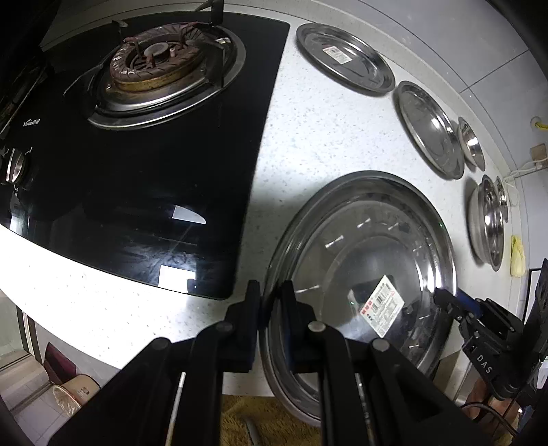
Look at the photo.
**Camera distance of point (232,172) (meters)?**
0.162 m

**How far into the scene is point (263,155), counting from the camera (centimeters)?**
17.6 cm

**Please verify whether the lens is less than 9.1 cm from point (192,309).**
no

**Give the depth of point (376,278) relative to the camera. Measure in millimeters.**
153 mm

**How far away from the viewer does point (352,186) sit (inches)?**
5.6 in

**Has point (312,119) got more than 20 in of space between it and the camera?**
no

